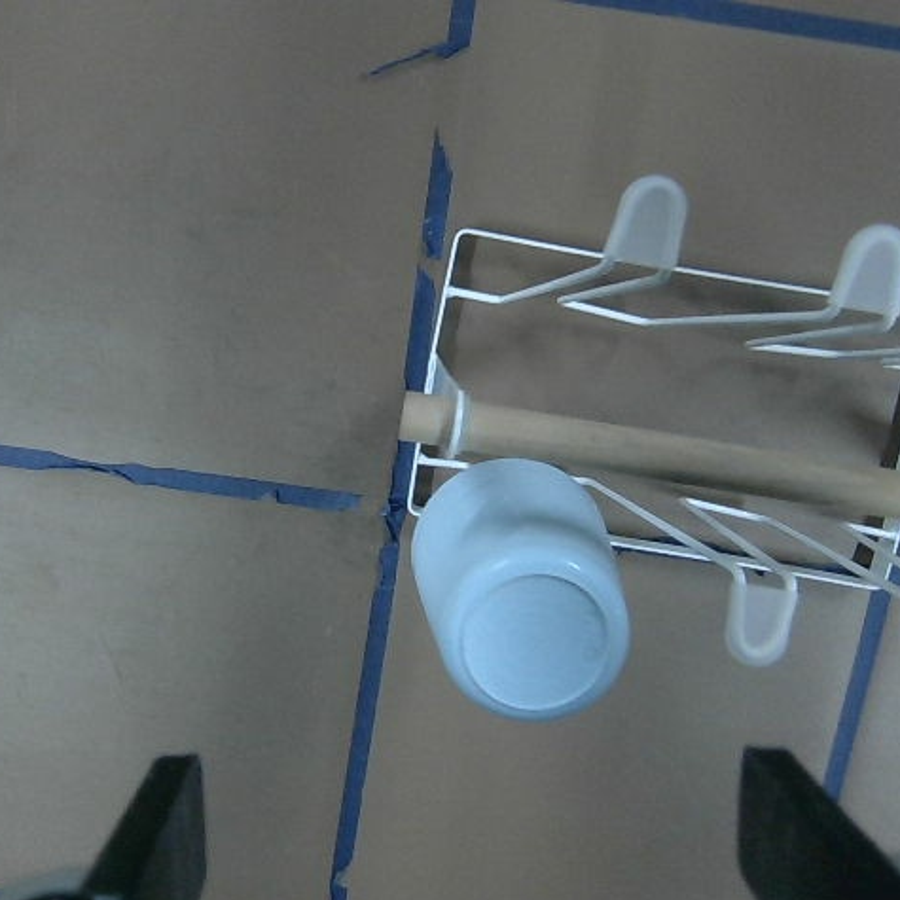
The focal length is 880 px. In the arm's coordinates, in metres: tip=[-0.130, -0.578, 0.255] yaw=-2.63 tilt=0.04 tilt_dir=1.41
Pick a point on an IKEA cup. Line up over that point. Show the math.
IKEA cup: pixel (514, 563)
Where the gripper would land: (452, 608)
Offset right in the picture ≈ 0.018 m
Offset up in the picture ≈ 0.014 m
Picture right, in the arm's axes = (cos(yaw), sin(yaw)) = (cos(-2.63), sin(-2.63)) = (-0.872, -0.490)
Picture up, in the arm's axes = (-sin(yaw), cos(yaw)) = (0.490, -0.872)
Move = offset right × picture right + offset up × picture up = 0.018 × (-0.872, -0.490) + 0.014 × (0.490, -0.872) = (-0.009, -0.021) m
New position = tip + move = (-0.130, -0.578) + (-0.009, -0.021) = (-0.139, -0.599) m
Length of the move = √((-0.009)² + (-0.021)²) = 0.023 m
Already lined up (within 0.02 m)? 0.023 ≥ 0.02, so no
